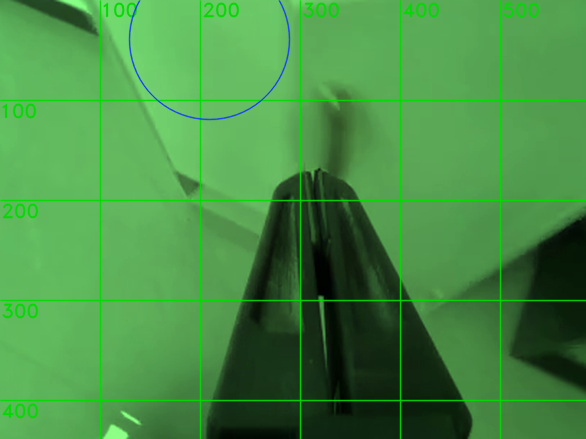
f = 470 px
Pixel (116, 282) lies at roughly 0.93 metres from the camera.
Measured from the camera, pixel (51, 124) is 1.07 metres away.
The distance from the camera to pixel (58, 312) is 0.91 metres.
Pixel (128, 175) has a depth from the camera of 1.01 metres.
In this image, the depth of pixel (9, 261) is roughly 0.95 metres.
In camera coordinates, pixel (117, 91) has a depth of 1.09 metres.
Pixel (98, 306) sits 0.92 metres from the camera.
